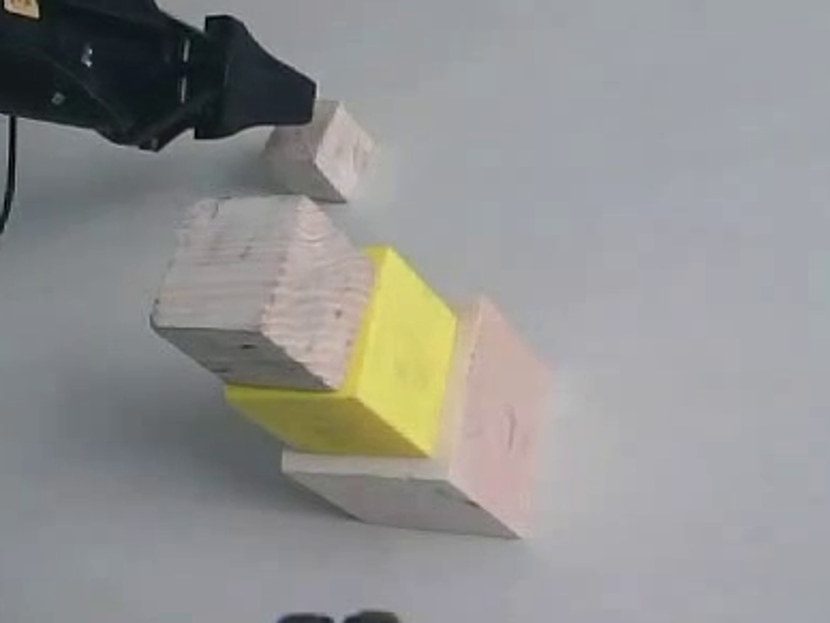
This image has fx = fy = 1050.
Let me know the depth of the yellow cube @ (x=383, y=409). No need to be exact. The yellow cube @ (x=383, y=409) sits about 37 cm away.
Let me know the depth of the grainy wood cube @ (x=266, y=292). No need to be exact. The grainy wood cube @ (x=266, y=292) sits about 33 cm away.
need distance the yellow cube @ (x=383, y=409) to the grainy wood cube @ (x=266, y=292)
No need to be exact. It's about 7 cm.
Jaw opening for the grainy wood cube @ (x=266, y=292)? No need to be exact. Close to 7 cm.
